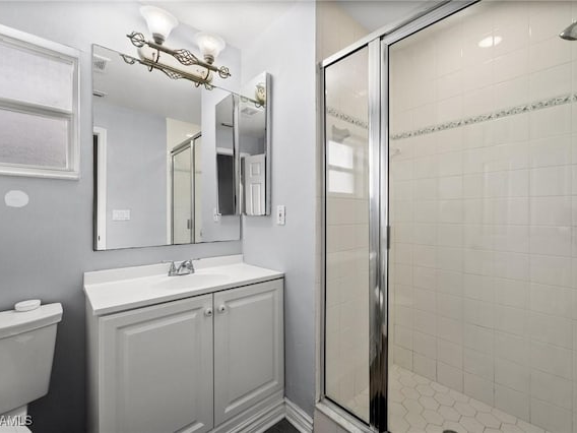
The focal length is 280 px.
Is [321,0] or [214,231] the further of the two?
[214,231]

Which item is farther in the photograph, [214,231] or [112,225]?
[214,231]

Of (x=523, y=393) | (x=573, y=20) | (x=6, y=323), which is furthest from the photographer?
(x=523, y=393)

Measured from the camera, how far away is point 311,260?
1.57 m

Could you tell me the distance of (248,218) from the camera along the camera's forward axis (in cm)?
203

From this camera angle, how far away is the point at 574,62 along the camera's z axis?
1.33 m

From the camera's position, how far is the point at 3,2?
4.15 feet

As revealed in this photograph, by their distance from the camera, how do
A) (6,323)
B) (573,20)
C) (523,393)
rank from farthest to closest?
(523,393) → (573,20) → (6,323)

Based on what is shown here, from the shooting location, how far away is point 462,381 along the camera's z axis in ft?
5.95

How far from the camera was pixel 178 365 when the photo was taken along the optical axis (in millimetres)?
1267

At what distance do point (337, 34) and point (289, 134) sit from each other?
0.67 metres

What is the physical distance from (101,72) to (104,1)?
39 centimetres

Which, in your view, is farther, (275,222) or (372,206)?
(275,222)

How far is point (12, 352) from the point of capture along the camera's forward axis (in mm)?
1074

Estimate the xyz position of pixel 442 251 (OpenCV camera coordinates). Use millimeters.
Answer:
(1030, 235, 1877)

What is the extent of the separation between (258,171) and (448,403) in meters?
1.89

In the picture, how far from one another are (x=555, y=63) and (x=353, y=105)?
39.7 inches

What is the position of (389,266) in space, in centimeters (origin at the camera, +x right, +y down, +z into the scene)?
(50, 25, 139)

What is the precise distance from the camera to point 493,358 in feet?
5.59

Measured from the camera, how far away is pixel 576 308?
137cm

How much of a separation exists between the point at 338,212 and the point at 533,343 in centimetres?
130

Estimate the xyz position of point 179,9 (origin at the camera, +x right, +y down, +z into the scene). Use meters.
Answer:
(-0.67, -1.27, 1.71)

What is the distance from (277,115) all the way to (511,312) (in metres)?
1.83
